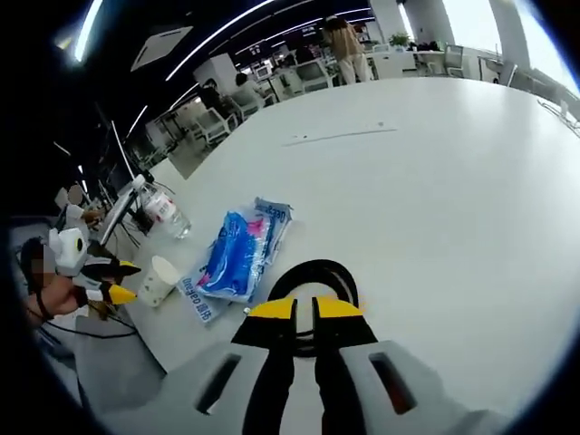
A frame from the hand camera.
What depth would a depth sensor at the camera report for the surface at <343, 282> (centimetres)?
18.2 cm
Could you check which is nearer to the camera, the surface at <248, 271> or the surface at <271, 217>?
the surface at <248, 271>
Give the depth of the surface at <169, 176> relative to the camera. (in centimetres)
174.1 cm
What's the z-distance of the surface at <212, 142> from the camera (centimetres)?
293.6 cm
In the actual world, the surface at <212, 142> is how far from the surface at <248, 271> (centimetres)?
332.1 cm
